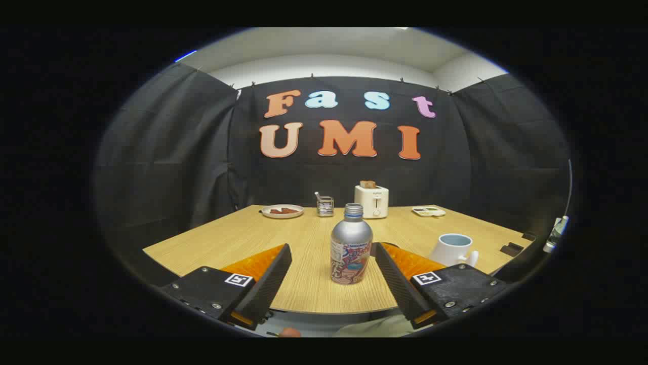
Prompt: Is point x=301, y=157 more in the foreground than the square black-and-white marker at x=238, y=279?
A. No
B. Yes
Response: A

